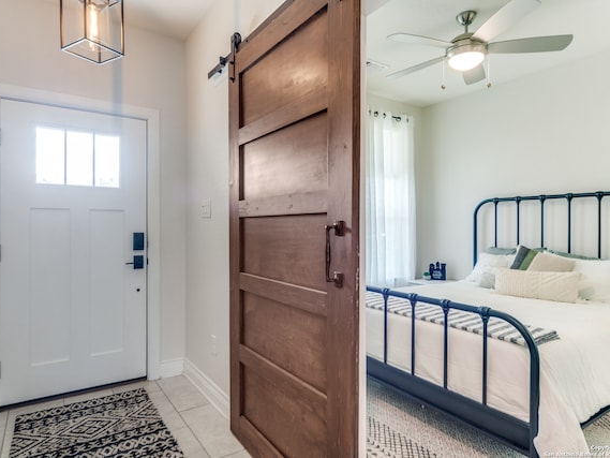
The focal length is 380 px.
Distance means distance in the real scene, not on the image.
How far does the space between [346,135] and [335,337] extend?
0.72 m

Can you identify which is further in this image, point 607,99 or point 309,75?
point 607,99

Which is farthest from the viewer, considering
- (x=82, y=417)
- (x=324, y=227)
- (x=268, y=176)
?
(x=82, y=417)

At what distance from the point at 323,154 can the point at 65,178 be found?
2035mm

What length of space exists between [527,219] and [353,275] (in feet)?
11.0

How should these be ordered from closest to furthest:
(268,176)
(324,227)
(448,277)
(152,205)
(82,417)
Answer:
(324,227) → (268,176) → (82,417) → (152,205) → (448,277)

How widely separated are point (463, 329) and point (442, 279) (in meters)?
2.56

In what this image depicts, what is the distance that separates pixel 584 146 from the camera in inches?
138

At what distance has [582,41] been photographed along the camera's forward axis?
316 centimetres

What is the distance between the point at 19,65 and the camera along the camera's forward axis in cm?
242

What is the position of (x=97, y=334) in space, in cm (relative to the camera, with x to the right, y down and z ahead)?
(-150, 75, 268)

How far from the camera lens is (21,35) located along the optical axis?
7.95ft

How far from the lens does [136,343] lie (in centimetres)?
283

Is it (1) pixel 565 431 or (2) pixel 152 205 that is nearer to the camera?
(1) pixel 565 431

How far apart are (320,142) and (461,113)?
3.65 metres

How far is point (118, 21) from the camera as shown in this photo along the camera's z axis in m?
2.73

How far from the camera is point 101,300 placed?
2.70m

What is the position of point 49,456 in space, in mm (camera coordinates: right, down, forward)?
(-1308, 1165, 1907)

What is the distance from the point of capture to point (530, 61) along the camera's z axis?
3.56 meters

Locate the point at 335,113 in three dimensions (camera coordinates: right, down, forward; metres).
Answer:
(0.11, -0.42, 1.38)

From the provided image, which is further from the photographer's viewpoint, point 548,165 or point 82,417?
point 548,165

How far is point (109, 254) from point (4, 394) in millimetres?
1068

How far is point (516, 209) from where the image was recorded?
4.02 meters
